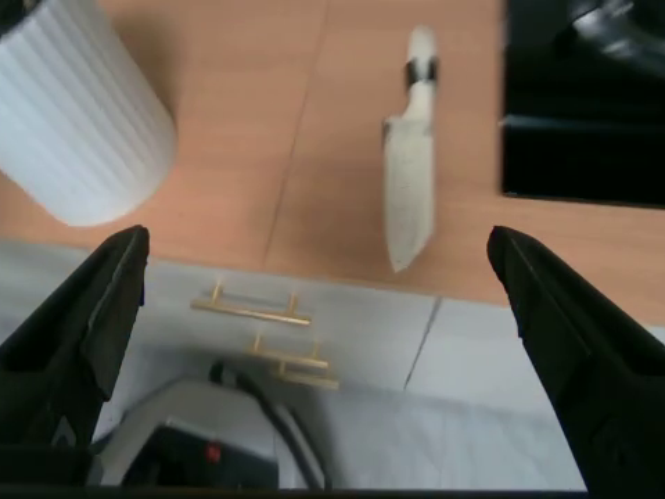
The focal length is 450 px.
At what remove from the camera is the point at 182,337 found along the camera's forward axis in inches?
30.59

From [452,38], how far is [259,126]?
0.216 m

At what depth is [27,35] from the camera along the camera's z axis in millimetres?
266

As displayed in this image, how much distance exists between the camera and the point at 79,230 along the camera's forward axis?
1.328ft

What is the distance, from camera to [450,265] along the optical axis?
36.9cm

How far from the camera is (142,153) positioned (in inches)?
15.33

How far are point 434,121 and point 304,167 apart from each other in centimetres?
12.7

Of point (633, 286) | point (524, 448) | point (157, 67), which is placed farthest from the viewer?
point (524, 448)

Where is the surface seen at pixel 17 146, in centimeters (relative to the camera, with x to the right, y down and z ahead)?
(-23.0, -7.6, 30.9)

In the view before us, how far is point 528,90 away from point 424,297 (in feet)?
0.734

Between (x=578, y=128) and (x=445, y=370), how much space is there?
39.6 centimetres

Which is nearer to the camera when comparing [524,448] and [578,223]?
[578,223]

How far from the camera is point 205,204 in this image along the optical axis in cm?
40.9

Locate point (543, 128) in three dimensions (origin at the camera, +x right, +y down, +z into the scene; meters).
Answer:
(0.184, -0.107, 0.417)

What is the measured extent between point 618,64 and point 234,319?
480 mm

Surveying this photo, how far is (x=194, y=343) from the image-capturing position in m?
0.807

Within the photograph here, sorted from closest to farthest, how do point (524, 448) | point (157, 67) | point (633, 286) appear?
point (633, 286), point (157, 67), point (524, 448)

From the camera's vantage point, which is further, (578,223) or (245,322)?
(245,322)

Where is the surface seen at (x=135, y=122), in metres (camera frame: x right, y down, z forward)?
(-0.169, -0.109, 0.373)

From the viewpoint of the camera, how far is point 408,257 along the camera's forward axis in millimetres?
364

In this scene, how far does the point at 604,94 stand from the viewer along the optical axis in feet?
1.398

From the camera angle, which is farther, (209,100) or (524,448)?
(524,448)

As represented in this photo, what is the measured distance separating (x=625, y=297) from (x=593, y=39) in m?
0.255
